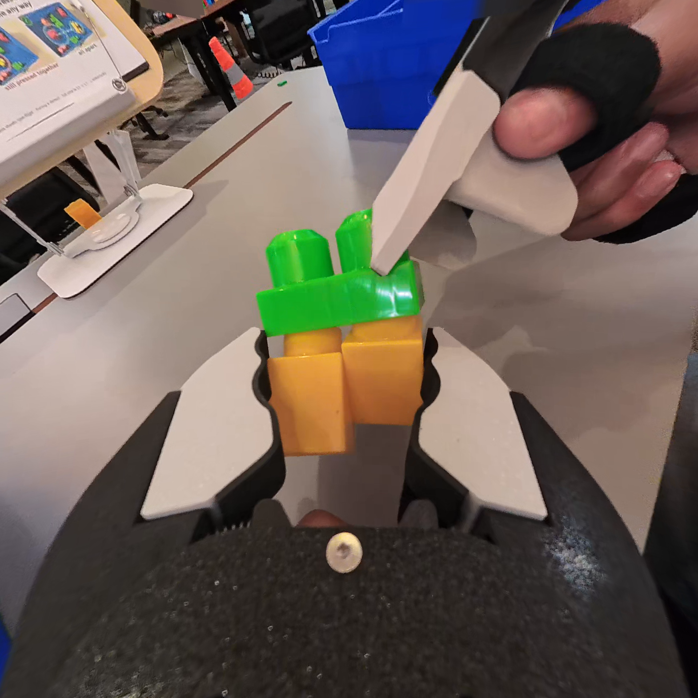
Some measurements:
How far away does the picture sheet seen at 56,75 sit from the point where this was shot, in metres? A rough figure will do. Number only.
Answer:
0.30
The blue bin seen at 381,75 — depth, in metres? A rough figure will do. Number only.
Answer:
0.32
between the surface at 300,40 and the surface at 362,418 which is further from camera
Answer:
surface at 300,40
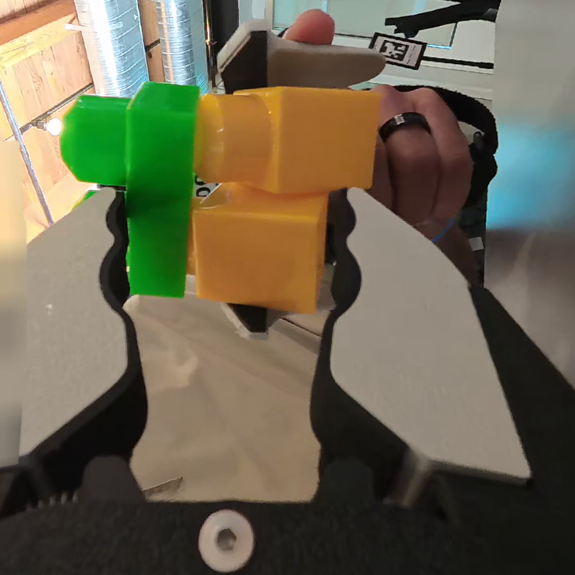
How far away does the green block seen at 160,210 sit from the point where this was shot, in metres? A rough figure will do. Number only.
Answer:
0.13
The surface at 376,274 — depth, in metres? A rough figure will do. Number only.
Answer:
0.10
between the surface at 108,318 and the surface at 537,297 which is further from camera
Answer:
surface at 537,297
